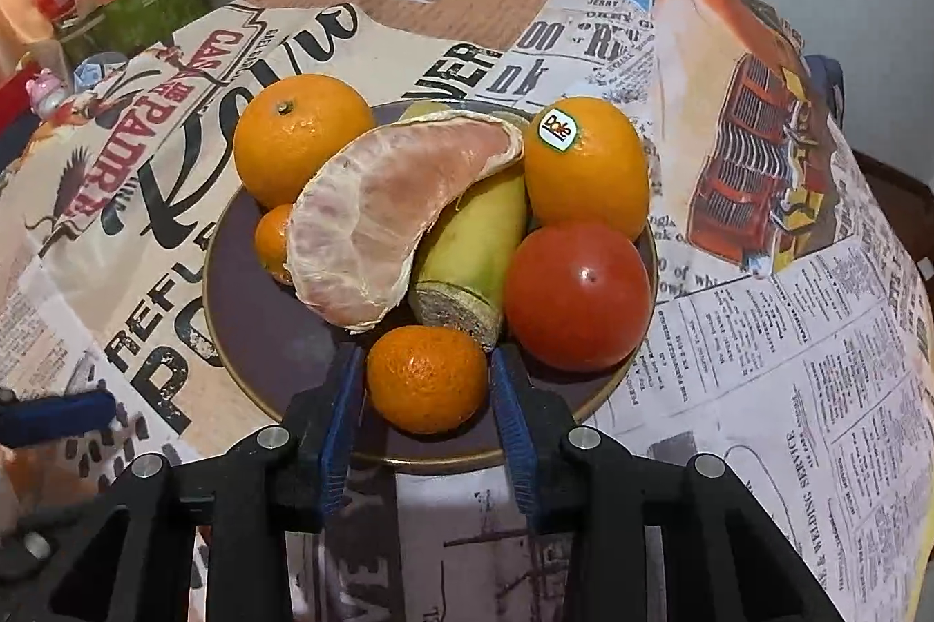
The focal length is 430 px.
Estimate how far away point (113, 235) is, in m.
0.21
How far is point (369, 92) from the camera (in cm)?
28.8
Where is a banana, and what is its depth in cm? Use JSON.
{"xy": [479, 246], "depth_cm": 14.7}
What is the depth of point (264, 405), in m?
0.13
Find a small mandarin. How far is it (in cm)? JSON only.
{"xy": [427, 377], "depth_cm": 11.2}
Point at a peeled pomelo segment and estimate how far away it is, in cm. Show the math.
Position in the image: (382, 219)
Endpoints: (341, 150), (431, 227)
Apparent size = √((431 - 341)² + (227 - 150)²) = 118 px
Real size ≈ 4.0 cm
Depth = focal length · real size / apparent size = 430 · 4.0 / 118 = 14.6 cm
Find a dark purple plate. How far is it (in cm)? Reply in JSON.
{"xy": [271, 308], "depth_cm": 16.8}
